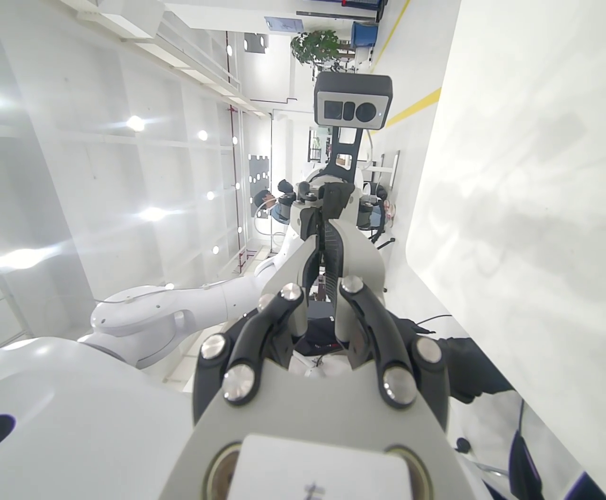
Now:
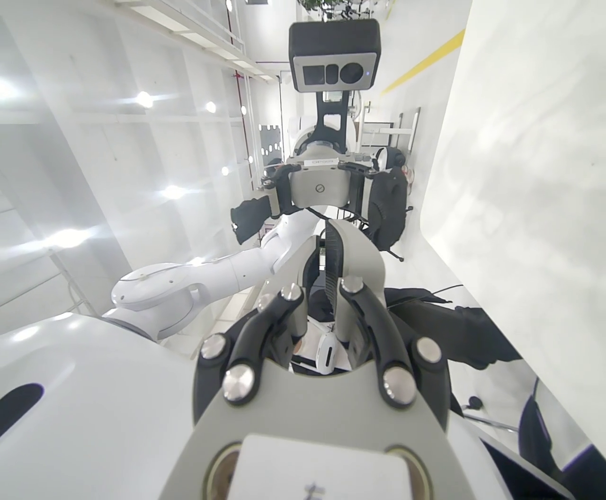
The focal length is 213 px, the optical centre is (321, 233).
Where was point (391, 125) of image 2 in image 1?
[374, 163]
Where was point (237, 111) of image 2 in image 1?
[228, 141]
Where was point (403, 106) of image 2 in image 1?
[384, 148]
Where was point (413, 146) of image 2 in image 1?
[394, 183]
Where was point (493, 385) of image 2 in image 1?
[479, 423]
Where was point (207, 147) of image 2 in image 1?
[194, 172]
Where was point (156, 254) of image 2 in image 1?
[123, 278]
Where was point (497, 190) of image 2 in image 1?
[478, 225]
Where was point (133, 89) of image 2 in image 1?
[125, 114]
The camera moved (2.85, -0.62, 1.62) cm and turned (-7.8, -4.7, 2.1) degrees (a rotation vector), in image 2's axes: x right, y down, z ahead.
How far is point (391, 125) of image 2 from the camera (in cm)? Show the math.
Same point in image 1: (374, 163)
Lens distortion: small
Corrected for the turn = (374, 163) rotated by (7.8, 4.7, -2.1) degrees = (393, 124)
Disparity in x = 393 - 391 = 2 px, too small to triangulate
Depth: about 323.0 cm
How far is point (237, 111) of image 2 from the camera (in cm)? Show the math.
Same point in image 1: (228, 141)
Lens distortion: small
Corrected for the turn = (228, 141) rotated by (7.8, 4.7, -2.1) degrees = (239, 111)
Disparity in x = 239 - 237 = 2 px, too small to triangulate
Depth: about 596.6 cm
